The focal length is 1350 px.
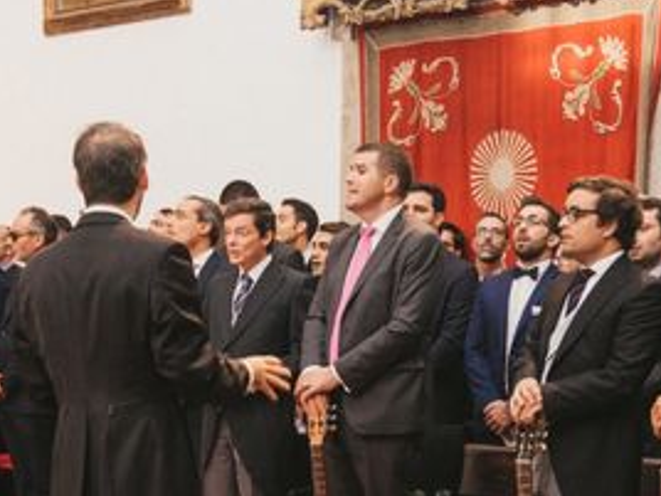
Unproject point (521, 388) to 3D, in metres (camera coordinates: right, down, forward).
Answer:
(0.58, 0.42, 4.03)

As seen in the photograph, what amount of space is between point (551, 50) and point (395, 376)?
3146 mm

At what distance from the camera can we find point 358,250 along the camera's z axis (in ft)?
15.5

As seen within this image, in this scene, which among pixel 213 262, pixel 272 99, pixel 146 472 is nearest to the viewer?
pixel 146 472

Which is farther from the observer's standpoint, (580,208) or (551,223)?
(551,223)

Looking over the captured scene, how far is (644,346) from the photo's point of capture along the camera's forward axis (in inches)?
160

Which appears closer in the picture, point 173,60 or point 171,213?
point 171,213

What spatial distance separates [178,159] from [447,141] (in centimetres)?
214

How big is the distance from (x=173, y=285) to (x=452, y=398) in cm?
255

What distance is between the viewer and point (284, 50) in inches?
334

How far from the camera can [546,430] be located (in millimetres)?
4058

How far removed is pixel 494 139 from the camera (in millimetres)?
7400

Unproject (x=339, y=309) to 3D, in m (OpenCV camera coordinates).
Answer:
(0.03, 0.22, 4.69)

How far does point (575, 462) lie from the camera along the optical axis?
13.3 ft

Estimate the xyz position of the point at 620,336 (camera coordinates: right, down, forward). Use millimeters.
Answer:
(888, 270, 4074)

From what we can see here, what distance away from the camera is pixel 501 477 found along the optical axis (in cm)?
467

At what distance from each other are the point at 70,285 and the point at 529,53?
4.50 meters

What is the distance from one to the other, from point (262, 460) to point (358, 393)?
0.82 metres

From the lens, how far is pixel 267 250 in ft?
17.9

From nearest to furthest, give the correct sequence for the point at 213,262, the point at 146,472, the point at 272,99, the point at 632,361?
the point at 146,472 < the point at 632,361 < the point at 213,262 < the point at 272,99

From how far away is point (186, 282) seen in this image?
3.25 meters

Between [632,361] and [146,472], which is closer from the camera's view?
[146,472]

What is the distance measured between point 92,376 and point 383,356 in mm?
1465
